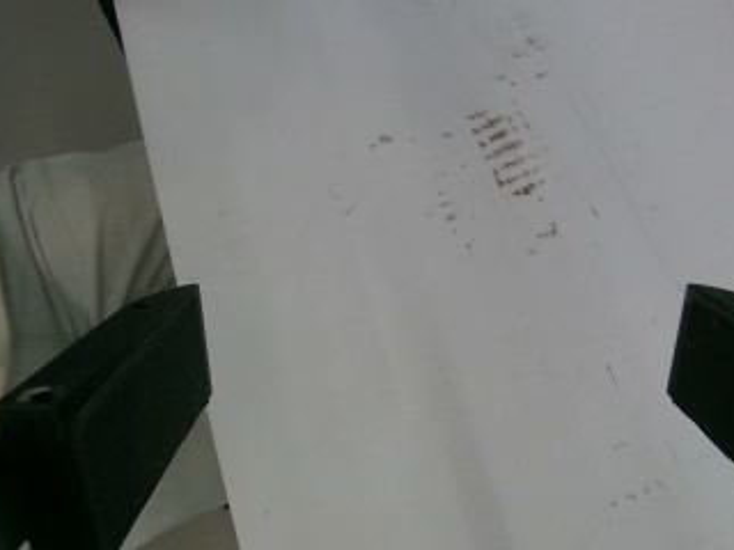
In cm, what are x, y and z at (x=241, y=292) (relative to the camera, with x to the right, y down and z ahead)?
(-7.9, 1.1, 32.2)

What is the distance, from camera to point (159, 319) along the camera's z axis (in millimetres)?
82

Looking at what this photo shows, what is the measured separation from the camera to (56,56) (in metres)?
1.222

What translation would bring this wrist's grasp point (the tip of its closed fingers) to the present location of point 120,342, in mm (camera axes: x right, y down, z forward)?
(-51, 1, -37)

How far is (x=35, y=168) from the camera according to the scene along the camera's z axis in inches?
20.77

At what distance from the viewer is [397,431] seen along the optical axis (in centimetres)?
29.0

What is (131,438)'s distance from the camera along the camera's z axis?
71 mm

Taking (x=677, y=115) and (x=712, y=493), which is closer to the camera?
(x=712, y=493)

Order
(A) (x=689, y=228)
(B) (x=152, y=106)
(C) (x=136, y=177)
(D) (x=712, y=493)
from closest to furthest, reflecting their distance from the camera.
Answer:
(D) (x=712, y=493) → (A) (x=689, y=228) → (B) (x=152, y=106) → (C) (x=136, y=177)

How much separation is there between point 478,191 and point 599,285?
98 mm

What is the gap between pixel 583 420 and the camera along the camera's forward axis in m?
0.284

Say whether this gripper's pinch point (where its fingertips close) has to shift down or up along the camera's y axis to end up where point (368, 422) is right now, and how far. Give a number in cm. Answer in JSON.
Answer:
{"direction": "down", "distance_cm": 7.8}

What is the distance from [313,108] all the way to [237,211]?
9.3 centimetres

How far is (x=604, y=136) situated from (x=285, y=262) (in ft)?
0.768

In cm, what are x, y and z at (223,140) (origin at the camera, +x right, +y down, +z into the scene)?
(-10.1, -9.5, 35.6)

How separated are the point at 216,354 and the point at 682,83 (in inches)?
14.58

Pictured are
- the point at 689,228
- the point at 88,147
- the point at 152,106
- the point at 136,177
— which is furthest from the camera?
the point at 88,147

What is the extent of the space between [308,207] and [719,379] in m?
0.281

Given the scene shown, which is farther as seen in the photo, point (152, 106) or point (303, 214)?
point (152, 106)

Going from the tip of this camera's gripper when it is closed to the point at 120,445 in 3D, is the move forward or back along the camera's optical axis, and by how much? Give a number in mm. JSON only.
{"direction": "back", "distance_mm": 43}

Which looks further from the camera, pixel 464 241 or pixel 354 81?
pixel 354 81

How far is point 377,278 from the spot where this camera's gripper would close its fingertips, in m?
0.206

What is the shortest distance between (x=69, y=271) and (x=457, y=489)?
1.324 feet

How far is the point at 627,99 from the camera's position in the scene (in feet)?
1.126

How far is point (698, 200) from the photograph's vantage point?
0.317 metres

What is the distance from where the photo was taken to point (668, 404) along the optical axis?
11.13 inches

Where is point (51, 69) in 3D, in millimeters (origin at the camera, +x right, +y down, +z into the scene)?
(-749, -489, 1213)
